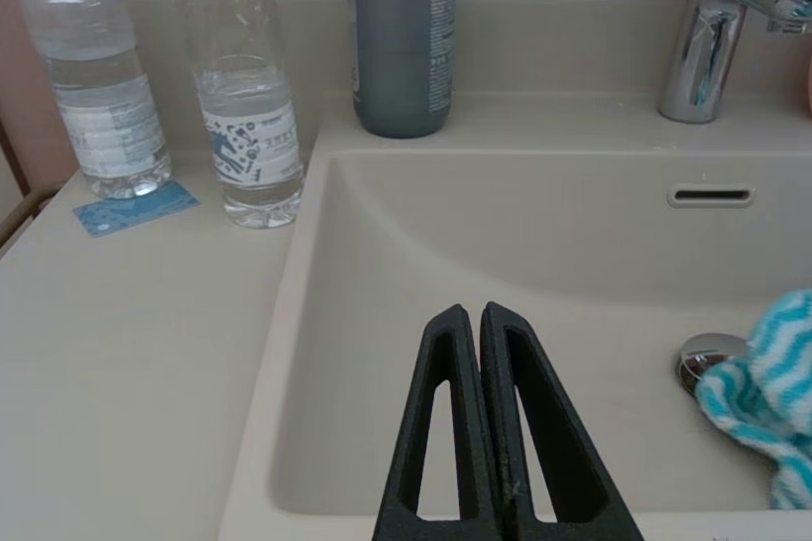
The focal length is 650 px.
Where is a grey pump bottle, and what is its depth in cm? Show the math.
Position in the image: (409, 102)
Endpoints: (354, 63), (452, 63)
Size in the image = 452 − 354 = 98 px
Real size ≈ 6.9 cm
Distance from the camera = focal length × real size ÷ size in the image = 650 × 6.9 ÷ 98 = 45.8 cm
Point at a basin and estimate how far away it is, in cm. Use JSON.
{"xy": [603, 216], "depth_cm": 48.6}
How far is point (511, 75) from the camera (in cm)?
52.8
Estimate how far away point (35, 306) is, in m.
0.402
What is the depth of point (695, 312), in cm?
51.0
